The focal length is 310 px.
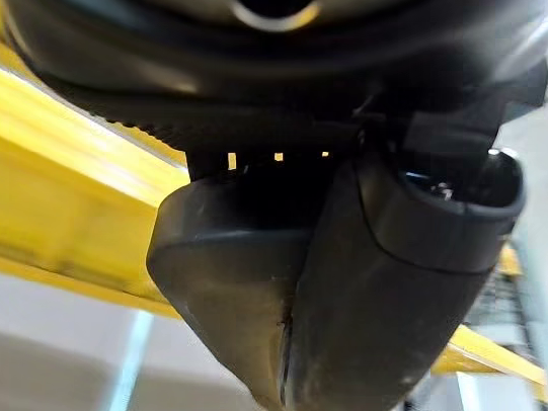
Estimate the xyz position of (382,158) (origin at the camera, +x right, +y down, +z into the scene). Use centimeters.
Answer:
(1.9, -0.8, 5.3)

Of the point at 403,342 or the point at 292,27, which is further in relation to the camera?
the point at 403,342

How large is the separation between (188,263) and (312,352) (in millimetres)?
41

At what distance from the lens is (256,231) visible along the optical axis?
0.072 meters

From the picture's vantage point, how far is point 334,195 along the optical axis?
6.2cm

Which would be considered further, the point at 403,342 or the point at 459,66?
the point at 403,342

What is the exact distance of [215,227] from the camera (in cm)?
7.7

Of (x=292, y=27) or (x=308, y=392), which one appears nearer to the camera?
(x=292, y=27)

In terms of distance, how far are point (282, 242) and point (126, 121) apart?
42 millimetres

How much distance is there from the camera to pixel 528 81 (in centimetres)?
5.0

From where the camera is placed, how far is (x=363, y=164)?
5.6 centimetres

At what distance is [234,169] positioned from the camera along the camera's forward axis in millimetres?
88

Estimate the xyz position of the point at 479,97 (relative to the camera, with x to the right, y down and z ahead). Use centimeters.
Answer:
(3.4, -1.8, 5.0)

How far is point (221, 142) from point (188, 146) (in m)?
0.011

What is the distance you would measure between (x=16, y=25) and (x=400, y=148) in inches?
2.59

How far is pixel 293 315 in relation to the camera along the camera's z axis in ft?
0.269

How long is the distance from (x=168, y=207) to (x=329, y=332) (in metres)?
0.058

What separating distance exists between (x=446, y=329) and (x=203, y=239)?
0.198 ft

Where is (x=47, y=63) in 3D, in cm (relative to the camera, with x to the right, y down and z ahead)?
(-4.0, -2.5, 5.5)

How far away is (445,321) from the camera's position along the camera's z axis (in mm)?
64

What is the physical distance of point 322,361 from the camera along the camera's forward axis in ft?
0.260
